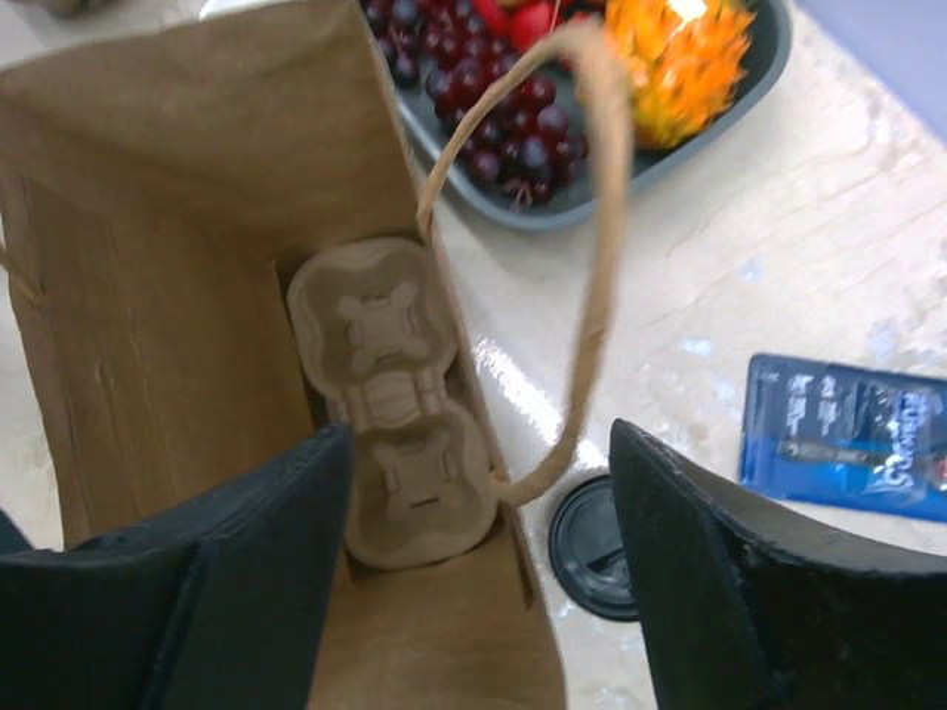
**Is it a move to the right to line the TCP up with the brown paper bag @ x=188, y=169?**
No

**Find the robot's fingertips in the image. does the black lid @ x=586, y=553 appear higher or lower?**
In the image, the black lid @ x=586, y=553 appears lower than the robot's fingertips.

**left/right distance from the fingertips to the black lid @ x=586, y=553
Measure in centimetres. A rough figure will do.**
Something like 7 centimetres right.

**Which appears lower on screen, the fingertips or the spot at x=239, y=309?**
The fingertips are lower in the frame.

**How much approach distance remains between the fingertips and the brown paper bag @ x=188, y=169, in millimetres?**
131 millimetres from the fingertips.

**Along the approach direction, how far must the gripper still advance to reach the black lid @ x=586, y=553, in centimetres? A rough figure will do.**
That'd be 7 centimetres.

